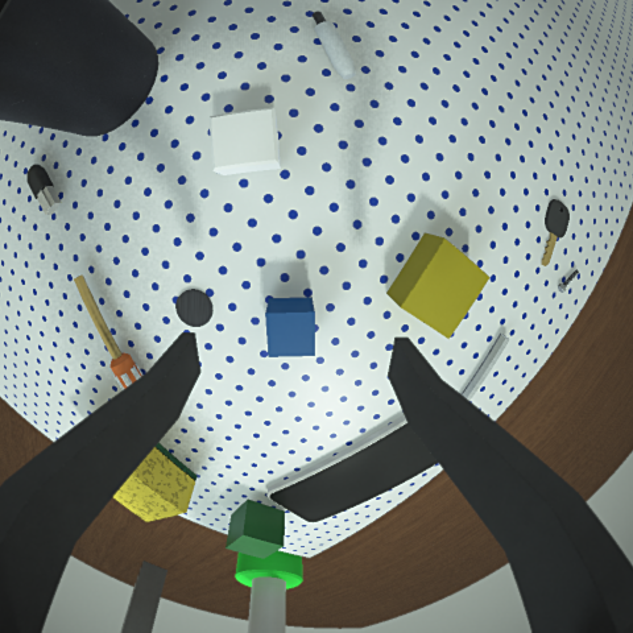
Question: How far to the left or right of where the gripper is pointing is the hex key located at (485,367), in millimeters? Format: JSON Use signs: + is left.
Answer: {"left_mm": -133}

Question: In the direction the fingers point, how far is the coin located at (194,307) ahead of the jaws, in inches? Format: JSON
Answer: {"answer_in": 2.0}

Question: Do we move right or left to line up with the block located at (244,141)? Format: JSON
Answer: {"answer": "left"}

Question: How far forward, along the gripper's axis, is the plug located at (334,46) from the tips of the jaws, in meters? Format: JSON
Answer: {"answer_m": 0.049}

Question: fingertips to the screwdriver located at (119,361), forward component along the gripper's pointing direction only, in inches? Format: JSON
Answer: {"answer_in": 1.5}

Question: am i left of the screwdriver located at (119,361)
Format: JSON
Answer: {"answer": false}

